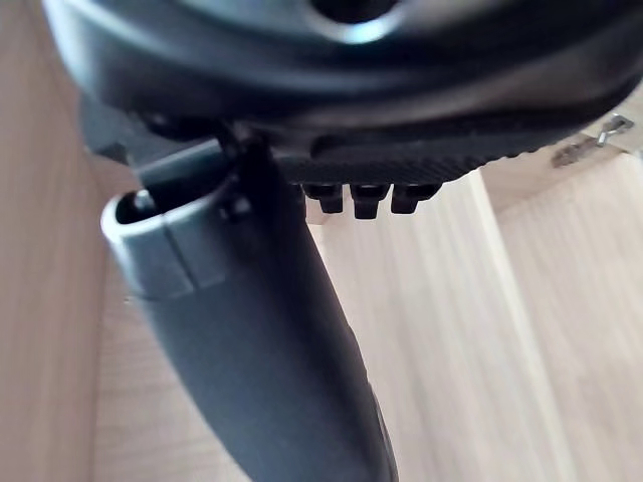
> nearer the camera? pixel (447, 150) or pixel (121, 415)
pixel (447, 150)
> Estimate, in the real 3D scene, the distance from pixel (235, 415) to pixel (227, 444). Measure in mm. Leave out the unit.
11
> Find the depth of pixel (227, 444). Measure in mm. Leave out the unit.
68
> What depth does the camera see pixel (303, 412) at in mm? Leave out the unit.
65
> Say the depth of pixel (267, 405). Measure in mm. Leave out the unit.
63
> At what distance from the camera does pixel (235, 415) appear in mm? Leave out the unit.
64
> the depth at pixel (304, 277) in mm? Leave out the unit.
62
